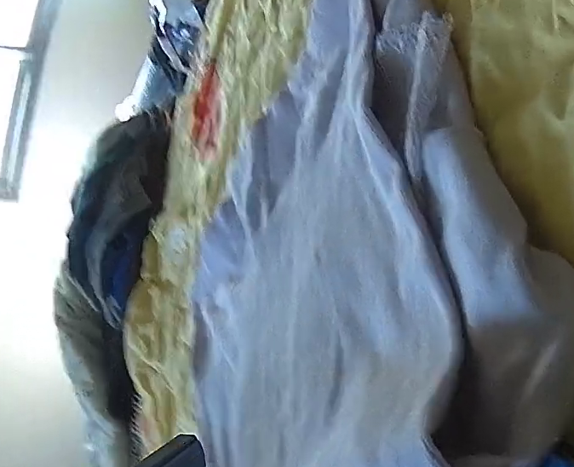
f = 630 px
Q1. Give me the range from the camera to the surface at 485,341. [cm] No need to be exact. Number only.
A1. 13

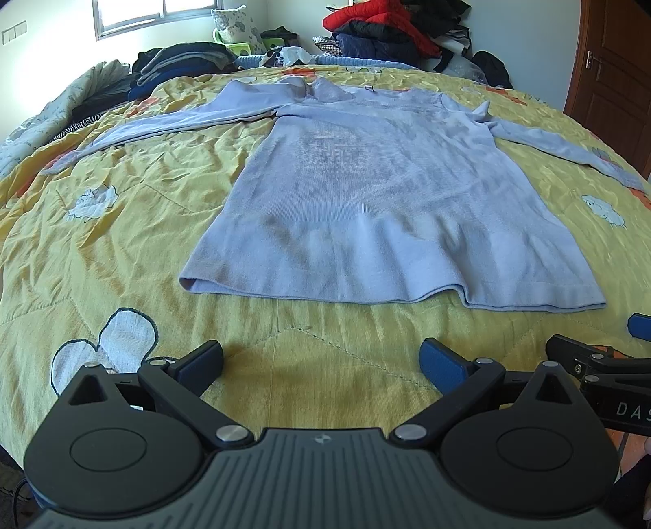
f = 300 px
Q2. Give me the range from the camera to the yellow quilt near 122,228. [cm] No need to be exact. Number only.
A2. 21

